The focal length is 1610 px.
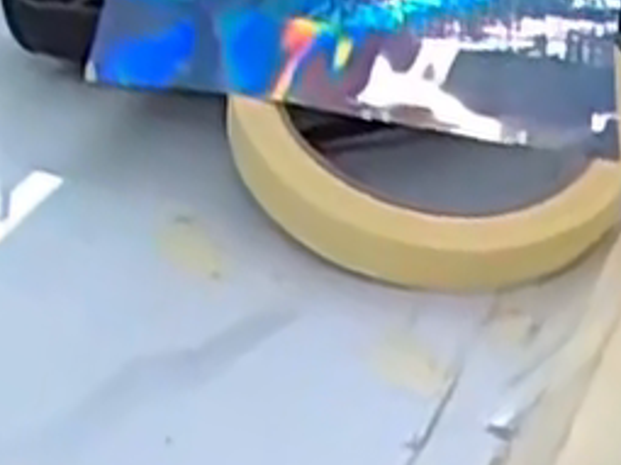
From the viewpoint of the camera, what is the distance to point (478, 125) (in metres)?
0.379

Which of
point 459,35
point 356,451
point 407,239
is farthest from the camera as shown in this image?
point 459,35

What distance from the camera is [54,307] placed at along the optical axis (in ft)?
1.130

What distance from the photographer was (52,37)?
430 mm

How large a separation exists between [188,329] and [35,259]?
42 millimetres

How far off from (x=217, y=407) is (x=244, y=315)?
0.032 m

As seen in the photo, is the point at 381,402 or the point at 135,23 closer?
the point at 381,402

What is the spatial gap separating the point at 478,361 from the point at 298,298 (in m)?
0.043

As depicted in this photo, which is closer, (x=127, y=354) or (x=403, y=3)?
(x=127, y=354)

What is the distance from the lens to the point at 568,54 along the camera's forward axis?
39.0 cm

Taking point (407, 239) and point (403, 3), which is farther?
point (403, 3)

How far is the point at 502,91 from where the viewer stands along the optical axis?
38.3cm

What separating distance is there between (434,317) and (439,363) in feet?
0.053

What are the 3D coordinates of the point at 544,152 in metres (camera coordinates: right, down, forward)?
(0.055, -0.019, 0.373)

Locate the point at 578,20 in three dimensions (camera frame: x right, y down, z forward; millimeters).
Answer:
(66, -53, 397)

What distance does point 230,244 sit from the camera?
14.46 inches

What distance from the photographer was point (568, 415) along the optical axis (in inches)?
12.43

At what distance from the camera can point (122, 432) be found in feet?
1.031

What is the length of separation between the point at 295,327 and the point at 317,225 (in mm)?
26

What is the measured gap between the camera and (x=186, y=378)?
329 mm

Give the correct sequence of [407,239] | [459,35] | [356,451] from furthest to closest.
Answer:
[459,35], [407,239], [356,451]

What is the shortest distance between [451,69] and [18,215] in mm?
107

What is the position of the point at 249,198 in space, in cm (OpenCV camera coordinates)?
(-1.4, -0.8, 37.6)
